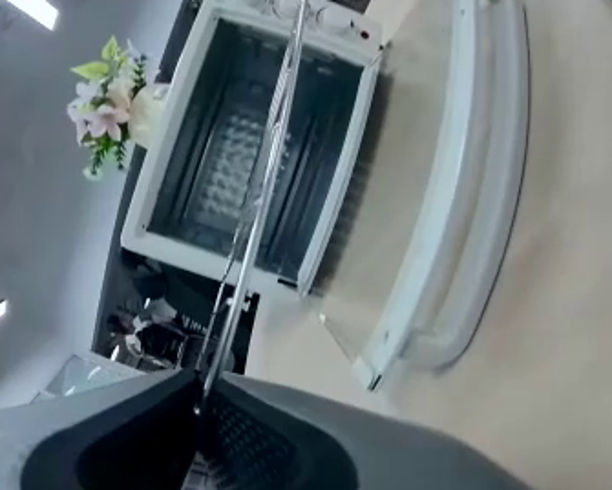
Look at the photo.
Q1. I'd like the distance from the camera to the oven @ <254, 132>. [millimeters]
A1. 372

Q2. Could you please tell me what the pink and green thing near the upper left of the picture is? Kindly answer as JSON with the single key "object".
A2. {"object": "flowers"}

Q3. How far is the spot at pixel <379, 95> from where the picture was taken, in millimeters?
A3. 394

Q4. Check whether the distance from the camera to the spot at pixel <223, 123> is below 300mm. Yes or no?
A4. no

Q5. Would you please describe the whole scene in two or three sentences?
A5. A white countertop oven stands with its door open on a pale beige surface, and the view is tilted sideways. A dark gripper at the bottom edge holds a thin metal rack or tray edge-on in front of the oven. Pink flowers with green leaves are beside the oven, and there is some dark clutter in the background.

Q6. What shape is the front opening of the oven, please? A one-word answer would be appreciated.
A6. Rectangular

